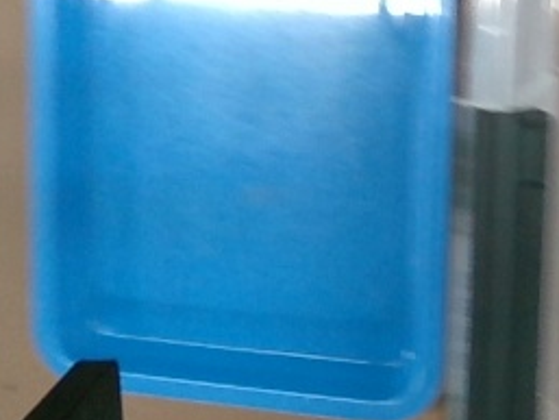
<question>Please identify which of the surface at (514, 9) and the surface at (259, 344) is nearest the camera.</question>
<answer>surface at (514, 9)</answer>
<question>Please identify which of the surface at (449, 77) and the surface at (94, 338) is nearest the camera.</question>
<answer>surface at (449, 77)</answer>
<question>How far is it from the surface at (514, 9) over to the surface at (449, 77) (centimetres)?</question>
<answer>15.4</answer>
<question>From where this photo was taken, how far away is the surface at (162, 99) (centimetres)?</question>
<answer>54.8</answer>
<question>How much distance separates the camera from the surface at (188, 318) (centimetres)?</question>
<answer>57.2</answer>
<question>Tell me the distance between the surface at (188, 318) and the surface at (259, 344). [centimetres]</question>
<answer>5.0</answer>
